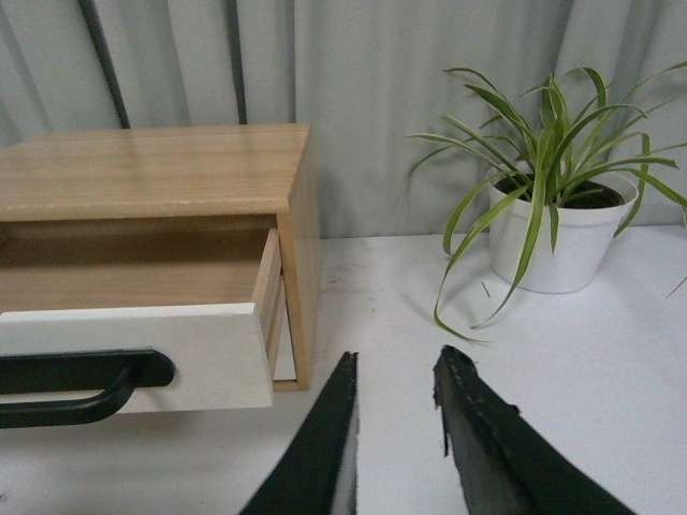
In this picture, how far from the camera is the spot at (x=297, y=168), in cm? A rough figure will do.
39 cm
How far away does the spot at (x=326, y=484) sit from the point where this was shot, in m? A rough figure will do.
0.06 m
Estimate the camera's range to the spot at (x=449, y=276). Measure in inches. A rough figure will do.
24 in
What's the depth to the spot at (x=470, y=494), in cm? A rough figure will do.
8 cm
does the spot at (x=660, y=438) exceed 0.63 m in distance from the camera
No
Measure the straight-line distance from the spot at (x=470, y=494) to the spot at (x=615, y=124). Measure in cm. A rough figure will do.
66 cm
